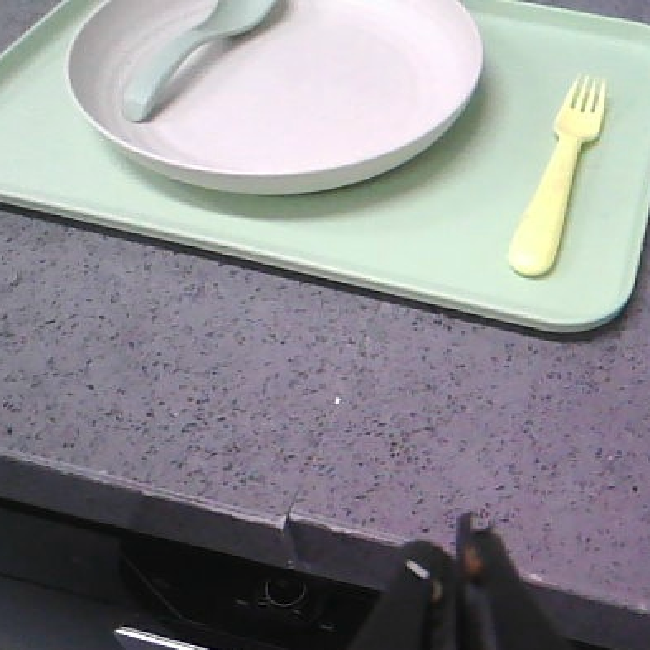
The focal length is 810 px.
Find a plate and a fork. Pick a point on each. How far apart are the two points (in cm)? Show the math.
Plate: at (320, 100), depth ≈ 46.6 cm
Fork: at (578, 124), depth ≈ 46.0 cm
Difference in the image plane ≈ 14.7 cm
Depth difference = 46.6 - 46.0 = 0.6 cm
Distance = √(difference in the image plane² + depth difference²) = √(14.7² + 0.6²) = 14.7 cm
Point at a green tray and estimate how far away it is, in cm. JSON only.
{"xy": [419, 232], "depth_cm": 40.7}
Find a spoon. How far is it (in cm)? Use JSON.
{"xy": [139, 103], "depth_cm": 43.9}
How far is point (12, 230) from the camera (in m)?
0.403
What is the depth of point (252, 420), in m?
0.338
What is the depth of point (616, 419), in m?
0.343
